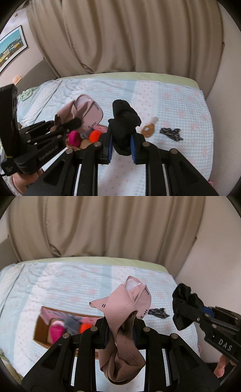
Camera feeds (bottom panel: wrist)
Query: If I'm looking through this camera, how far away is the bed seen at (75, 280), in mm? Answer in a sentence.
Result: The z-distance from the camera to the bed seen at (75, 280) is 575 millimeters.
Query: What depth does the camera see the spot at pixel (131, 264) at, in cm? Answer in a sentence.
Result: The camera sees the spot at pixel (131, 264) at a depth of 78.4 centimeters.
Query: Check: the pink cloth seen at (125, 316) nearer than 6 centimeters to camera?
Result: Nope.
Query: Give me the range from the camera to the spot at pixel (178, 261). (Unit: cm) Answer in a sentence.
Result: Seen from the camera, the spot at pixel (178, 261) lies at a depth of 77.5 centimeters.
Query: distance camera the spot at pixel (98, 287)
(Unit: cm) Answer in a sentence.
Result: Measured from the camera, the spot at pixel (98, 287) is 56.6 centimeters away.
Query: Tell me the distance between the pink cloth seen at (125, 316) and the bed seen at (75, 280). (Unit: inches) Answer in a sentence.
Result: Between the pink cloth seen at (125, 316) and the bed seen at (75, 280), the distance is 23.0 inches.
